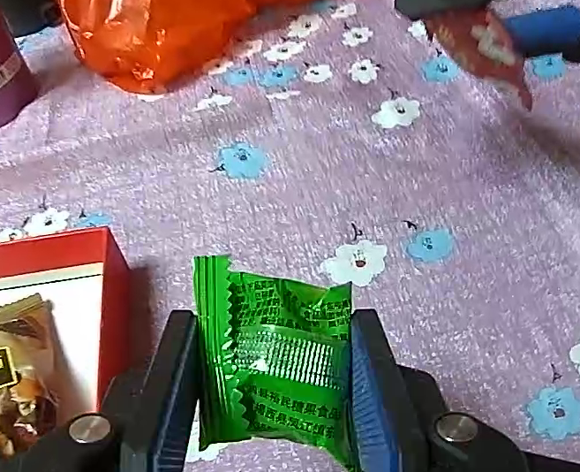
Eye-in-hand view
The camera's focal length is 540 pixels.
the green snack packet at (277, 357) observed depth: 11.5 cm
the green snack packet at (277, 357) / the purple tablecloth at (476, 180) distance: 16.9 cm
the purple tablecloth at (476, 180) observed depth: 24.7 cm
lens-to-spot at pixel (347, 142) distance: 27.8 cm
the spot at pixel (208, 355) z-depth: 11.6 cm
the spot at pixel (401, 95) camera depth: 29.3 cm
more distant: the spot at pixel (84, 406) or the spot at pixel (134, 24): the spot at pixel (134, 24)
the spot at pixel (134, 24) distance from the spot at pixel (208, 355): 26.1 cm
